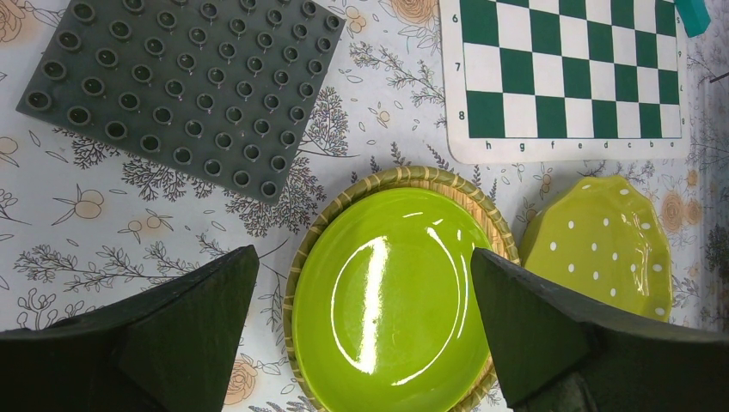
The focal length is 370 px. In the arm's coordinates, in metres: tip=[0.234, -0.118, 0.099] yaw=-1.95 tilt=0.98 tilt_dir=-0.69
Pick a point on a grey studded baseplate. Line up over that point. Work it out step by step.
Grey studded baseplate: at (180, 79)
Going straight down, the gripper lands at: (316, 247)
Offset right in the image ~ -0.070 m
Offset up in the image ~ 0.089 m
Image right, in the arm's axes = (cos(yaw), sin(yaw)) = (cos(-1.95), sin(-1.95)) = (-0.370, -0.929)
Image up, in the arm's axes = (-sin(yaw), cos(yaw)) = (0.929, -0.370)
Move = offset right * image right + offset up * image up = -0.070 * (-0.370, -0.929) + 0.089 * (0.929, -0.370) = (0.109, 0.032) m
Target = tip + move = (0.234, -0.118) + (0.109, 0.032) = (0.343, -0.086) m
Length of the move = sqrt(0.109**2 + 0.032**2) = 0.114 m
Lined up before moving (within 0.02 m)? 0.114 >= 0.02, so no
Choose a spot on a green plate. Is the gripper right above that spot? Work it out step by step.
Green plate: at (390, 347)
Going straight down, the gripper lands at: (316, 247)
Offset right in the image ~ 0.056 m
Offset up in the image ~ -0.068 m
Image right, in the arm's axes = (cos(yaw), sin(yaw)) = (cos(-1.95), sin(-1.95)) = (-0.370, -0.929)
Image up, in the arm's axes = (-sin(yaw), cos(yaw)) = (0.929, -0.370)
Move = offset right * image right + offset up * image up = 0.056 * (-0.370, -0.929) + (-0.068) * (0.929, -0.370) = (-0.084, -0.027) m
Target = tip + move = (0.234, -0.118) + (-0.084, -0.027) = (0.150, -0.145) m
Length of the move = sqrt((-0.084)**2 + (-0.027)**2) = 0.088 m
Lined up (within 0.02 m)? 0.088 >= 0.02, so no
